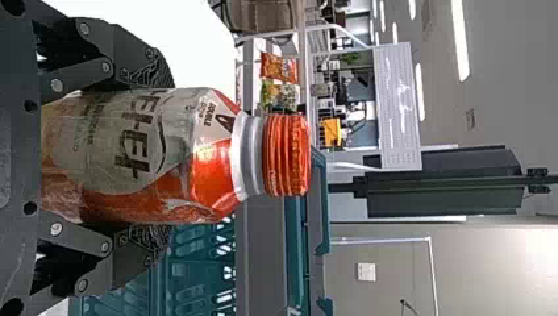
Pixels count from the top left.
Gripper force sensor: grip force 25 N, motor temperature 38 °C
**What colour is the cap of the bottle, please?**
Orange-red

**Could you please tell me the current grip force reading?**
25 N

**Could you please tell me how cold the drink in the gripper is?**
I'm sorry, but I can't tell the drink's temperature from a photo.

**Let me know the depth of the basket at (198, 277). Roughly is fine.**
0.3 m

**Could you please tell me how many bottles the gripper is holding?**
The gripper is holding one bottle.

